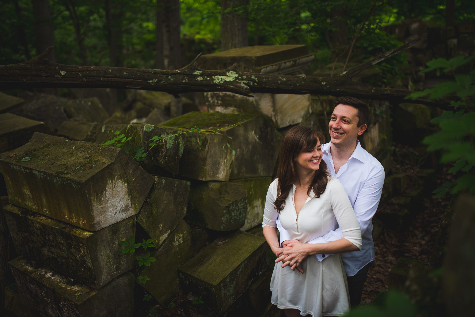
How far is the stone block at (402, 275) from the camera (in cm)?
263.9
